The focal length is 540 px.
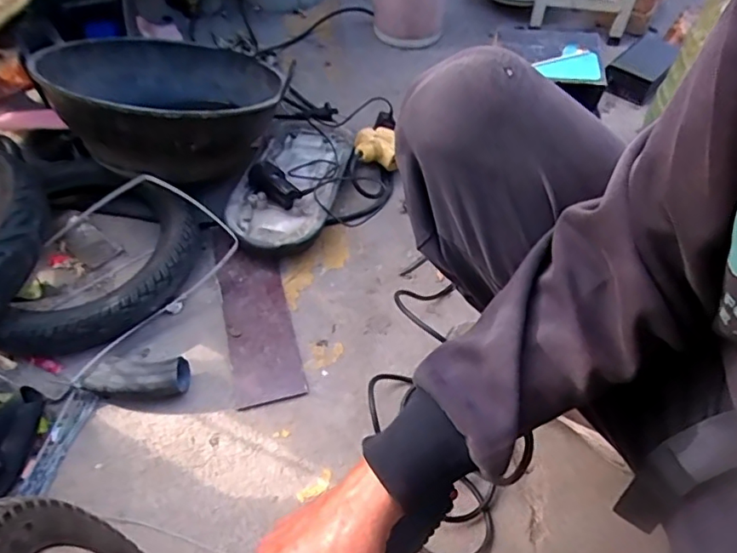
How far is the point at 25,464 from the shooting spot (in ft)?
2.02

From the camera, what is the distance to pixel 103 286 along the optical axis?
0.78 m

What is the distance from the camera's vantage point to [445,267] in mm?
443

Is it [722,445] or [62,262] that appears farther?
[62,262]

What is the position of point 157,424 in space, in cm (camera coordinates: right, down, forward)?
(-25.3, 17.7, 65.0)

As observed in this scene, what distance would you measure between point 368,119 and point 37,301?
1.976 ft

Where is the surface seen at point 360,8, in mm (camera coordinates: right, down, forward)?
(-20, -650, 1311)

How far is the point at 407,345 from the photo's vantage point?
724 mm

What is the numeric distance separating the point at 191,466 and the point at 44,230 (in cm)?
37.6

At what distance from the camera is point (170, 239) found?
76.9 centimetres

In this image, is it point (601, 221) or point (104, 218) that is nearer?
point (601, 221)

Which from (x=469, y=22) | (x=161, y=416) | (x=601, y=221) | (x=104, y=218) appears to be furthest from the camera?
(x=469, y=22)

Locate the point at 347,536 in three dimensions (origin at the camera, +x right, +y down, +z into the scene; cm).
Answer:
(-1.3, 15.9, 33.1)

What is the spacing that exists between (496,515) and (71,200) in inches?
31.11

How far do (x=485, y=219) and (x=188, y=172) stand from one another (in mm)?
588

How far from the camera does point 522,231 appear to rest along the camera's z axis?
38.2 centimetres

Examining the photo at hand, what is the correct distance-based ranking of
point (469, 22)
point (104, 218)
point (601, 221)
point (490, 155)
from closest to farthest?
point (601, 221) → point (490, 155) → point (104, 218) → point (469, 22)

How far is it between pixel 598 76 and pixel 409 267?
0.39m

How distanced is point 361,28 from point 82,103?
2.447ft

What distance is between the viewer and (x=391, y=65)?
3.837 feet

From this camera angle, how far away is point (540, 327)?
1.115 ft

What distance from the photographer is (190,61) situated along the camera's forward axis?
39.18 inches

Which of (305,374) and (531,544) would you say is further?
(305,374)
